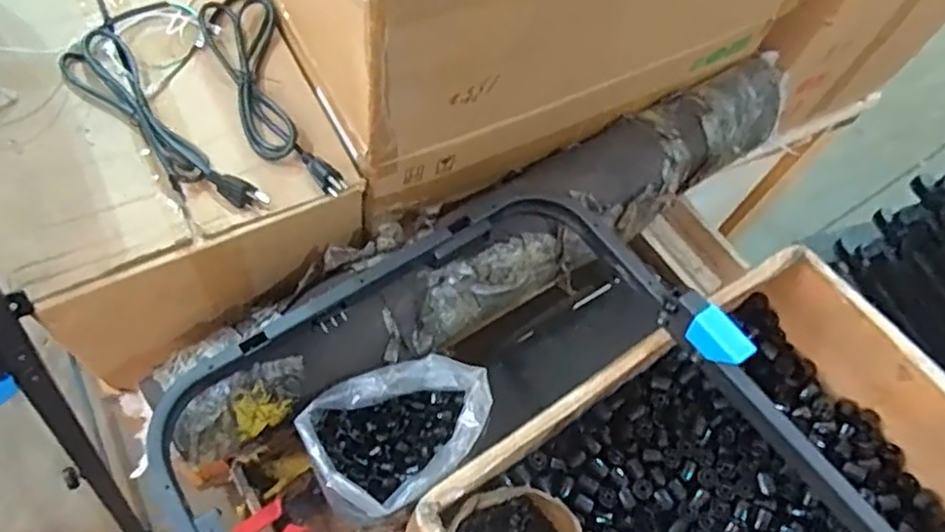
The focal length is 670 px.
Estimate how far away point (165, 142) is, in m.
0.688
